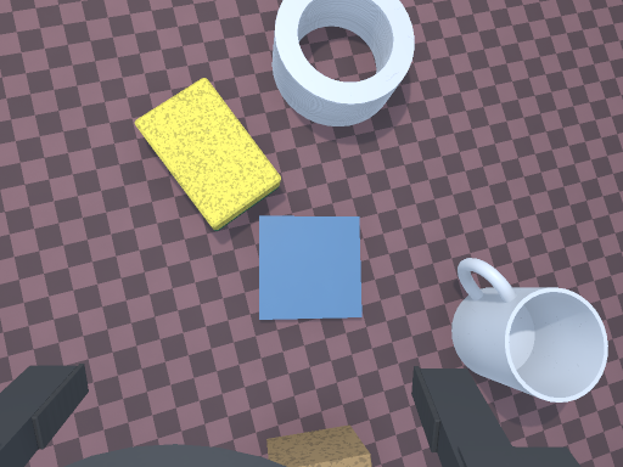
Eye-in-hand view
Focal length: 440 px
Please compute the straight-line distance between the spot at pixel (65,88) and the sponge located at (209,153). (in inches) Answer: About 5.3 in.
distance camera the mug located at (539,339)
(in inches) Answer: About 14.5 in.
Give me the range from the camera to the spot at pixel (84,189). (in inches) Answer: About 13.6 in.
